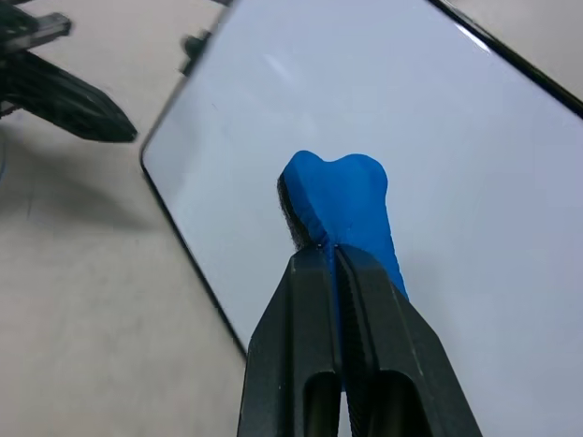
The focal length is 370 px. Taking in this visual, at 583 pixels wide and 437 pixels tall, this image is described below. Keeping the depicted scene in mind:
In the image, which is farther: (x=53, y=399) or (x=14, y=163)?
(x=14, y=163)

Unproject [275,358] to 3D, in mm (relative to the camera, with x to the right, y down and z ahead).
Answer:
(-3, 24, 62)

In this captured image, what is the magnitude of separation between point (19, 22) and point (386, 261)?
222 mm

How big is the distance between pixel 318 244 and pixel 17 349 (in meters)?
0.16

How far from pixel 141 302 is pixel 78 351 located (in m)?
0.04

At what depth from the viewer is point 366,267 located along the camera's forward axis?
7.8 cm

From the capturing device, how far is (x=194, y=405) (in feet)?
0.64

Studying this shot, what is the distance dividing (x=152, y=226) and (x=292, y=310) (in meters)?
0.21

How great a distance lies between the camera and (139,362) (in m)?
0.20

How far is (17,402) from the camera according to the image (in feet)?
0.52

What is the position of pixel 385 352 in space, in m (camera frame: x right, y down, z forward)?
(0.016, 0.022, 0.062)

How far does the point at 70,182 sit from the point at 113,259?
2.69 inches

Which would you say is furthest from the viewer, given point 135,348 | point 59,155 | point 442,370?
point 59,155

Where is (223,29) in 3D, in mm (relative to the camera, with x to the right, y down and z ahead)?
(-43, -120, 233)

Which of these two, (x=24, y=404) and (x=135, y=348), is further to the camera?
(x=135, y=348)

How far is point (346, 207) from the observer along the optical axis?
116 mm

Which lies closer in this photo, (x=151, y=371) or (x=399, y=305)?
(x=399, y=305)

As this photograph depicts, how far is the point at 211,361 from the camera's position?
0.705ft

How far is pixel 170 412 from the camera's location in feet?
0.61

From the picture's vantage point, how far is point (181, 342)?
0.21 meters

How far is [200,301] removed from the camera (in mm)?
238

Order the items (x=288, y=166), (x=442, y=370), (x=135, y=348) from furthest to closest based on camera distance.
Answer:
(x=135, y=348)
(x=288, y=166)
(x=442, y=370)
